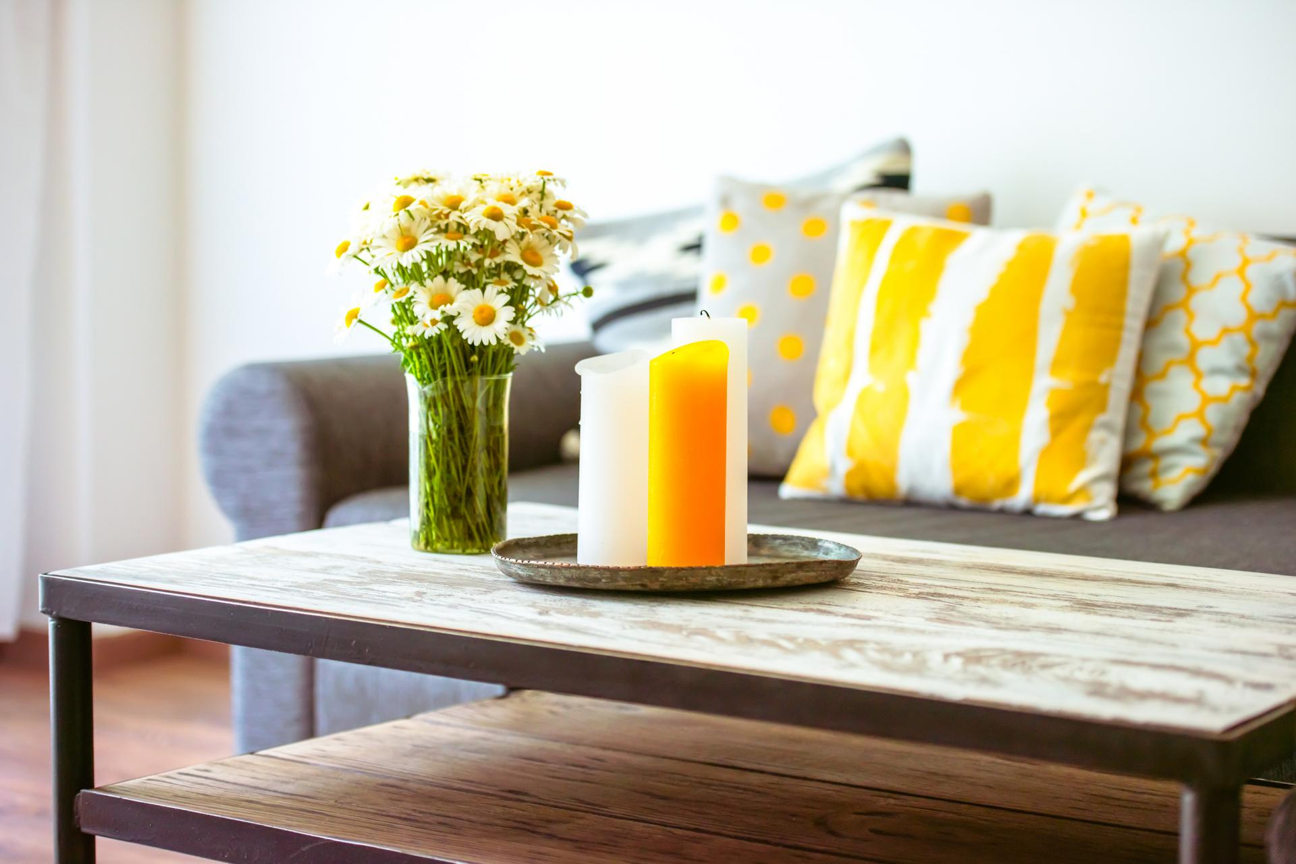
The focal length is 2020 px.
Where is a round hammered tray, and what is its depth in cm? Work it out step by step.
Position in the image: (753, 572)
Opposite edges: (499, 565), (857, 562)
Size in the image = √((857 - 499)² + (565 - 562)²) = 358 px
Real size ≈ 29.5 cm
Distance from the camera = focal length · real size / size in the image = 2020 · 29.5 / 358 = 166.5 cm
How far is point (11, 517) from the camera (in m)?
3.227
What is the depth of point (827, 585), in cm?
169.6
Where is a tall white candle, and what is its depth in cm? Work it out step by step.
Position in the image: (732, 421)
Opposite edges: (714, 318), (745, 561)
Size in the image = √((745 - 714)² + (561 - 318)²) = 245 px
Real size ≈ 20.6 cm
Distance from the camera = focal length · real size / size in the image = 2020 · 20.6 / 245 = 169.8 cm
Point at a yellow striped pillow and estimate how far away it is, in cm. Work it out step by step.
Position in the image: (975, 367)
Opposite edges: (806, 432), (1146, 315)
Size in the image = √((1146 - 806)² + (432 - 315)²) = 360 px
Real size ≈ 41.4 cm
Distance from the camera = focal length · real size / size in the image = 2020 · 41.4 / 360 = 232.3 cm
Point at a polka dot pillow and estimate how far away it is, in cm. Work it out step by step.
Position in the image: (787, 292)
Opposite edges: (750, 473), (823, 191)
Size in the image = √((823 - 750)² + (473 - 191)²) = 291 px
Real size ≈ 37.8 cm
Distance from the camera = focal length · real size / size in the image = 2020 · 37.8 / 291 = 262.4 cm
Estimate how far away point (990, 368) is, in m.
2.319
